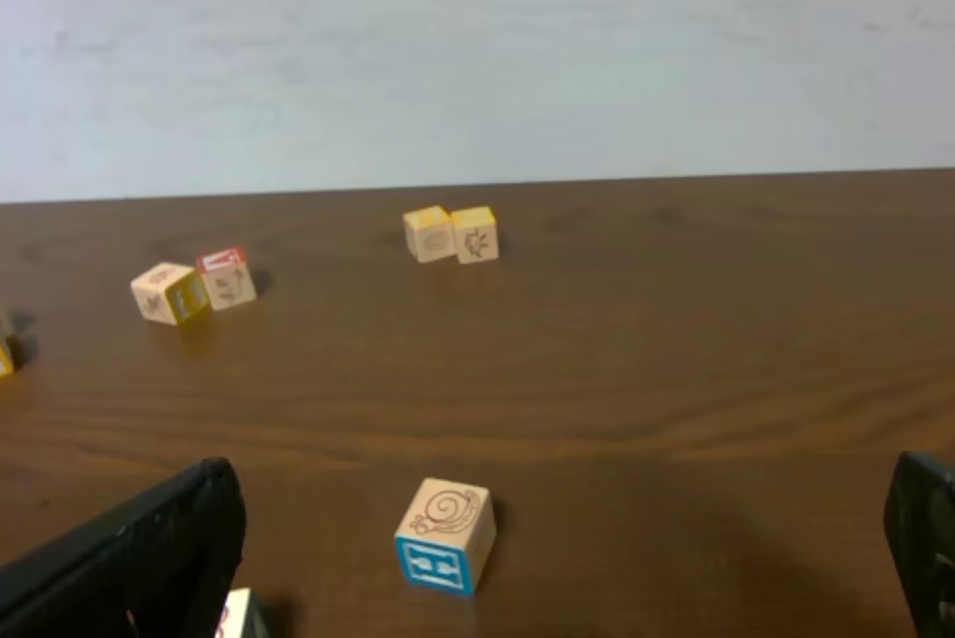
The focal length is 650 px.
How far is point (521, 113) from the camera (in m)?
0.57
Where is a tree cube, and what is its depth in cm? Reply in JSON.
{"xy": [447, 526], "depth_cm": 25.6}
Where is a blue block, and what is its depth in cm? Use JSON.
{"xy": [433, 564], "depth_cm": 25.7}
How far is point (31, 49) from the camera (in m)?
0.55
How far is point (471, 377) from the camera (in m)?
0.38
